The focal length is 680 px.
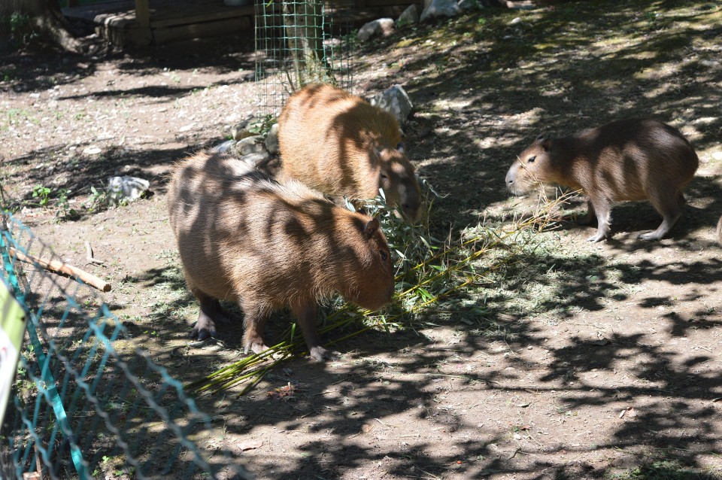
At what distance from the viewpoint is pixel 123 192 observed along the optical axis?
749cm

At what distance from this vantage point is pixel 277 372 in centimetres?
448

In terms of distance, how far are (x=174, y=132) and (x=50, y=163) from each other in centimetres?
167

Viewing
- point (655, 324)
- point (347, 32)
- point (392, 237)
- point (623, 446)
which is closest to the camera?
point (623, 446)

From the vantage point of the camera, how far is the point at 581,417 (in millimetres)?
3691

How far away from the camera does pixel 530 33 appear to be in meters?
9.86

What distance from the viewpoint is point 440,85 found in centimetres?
913

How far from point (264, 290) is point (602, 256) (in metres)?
2.84

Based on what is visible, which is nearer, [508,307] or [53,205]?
[508,307]

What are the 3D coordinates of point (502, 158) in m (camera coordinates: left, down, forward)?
(-1.51, -0.87, 7.25)

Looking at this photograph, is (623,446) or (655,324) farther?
(655,324)

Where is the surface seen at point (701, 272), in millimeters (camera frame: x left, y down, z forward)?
(-2534, 244, 5059)

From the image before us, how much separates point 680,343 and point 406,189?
257 centimetres

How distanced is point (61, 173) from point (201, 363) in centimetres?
487

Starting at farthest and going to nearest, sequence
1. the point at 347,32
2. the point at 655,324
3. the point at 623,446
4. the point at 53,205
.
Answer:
the point at 347,32 → the point at 53,205 → the point at 655,324 → the point at 623,446

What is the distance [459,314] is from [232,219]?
1806 millimetres

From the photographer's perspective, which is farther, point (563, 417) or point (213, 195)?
point (213, 195)

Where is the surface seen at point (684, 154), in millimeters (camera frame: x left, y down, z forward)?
(-2545, -672, 5352)

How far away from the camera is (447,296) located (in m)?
5.23

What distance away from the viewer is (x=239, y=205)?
454 centimetres

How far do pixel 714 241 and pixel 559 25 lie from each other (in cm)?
546

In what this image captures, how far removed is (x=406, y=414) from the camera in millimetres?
3891

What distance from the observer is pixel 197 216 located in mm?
4645
